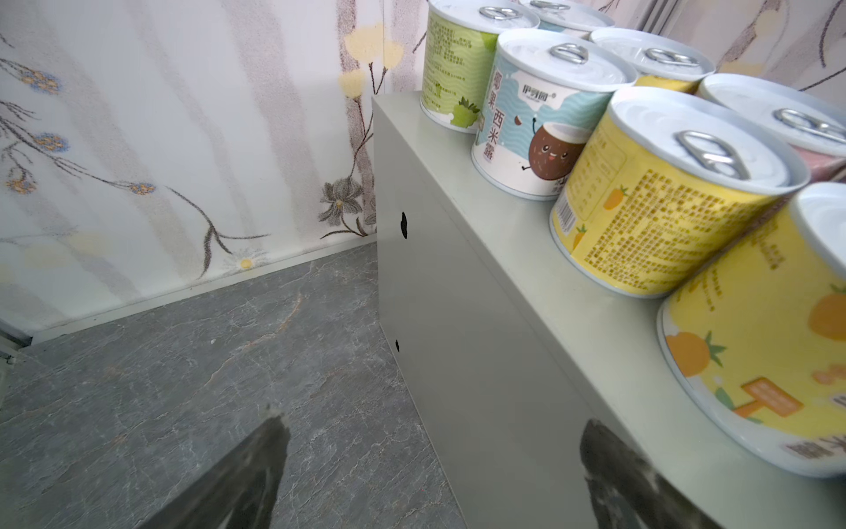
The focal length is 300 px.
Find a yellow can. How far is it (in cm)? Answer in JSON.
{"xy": [680, 169], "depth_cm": 10.2}
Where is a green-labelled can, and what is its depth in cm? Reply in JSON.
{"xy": [465, 23], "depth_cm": 17.4}
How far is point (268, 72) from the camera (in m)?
0.39
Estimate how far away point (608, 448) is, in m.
0.08
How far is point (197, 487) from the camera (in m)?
0.06
